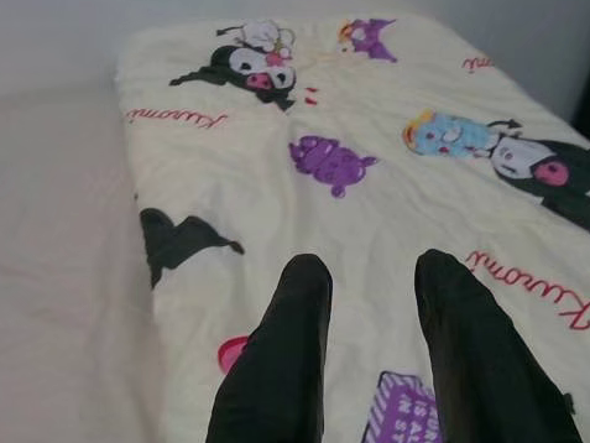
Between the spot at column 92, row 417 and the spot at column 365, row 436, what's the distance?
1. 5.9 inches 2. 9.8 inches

2.

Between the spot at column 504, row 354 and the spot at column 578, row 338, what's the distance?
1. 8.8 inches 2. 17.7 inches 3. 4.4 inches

2.

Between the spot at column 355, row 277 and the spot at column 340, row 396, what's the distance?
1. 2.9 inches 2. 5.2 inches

2.

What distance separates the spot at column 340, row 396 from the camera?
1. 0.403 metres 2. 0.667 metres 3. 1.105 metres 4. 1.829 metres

1.

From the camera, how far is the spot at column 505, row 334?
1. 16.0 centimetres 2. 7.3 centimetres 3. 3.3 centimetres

2.

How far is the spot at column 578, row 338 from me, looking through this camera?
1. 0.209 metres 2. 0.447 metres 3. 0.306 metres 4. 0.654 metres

2.

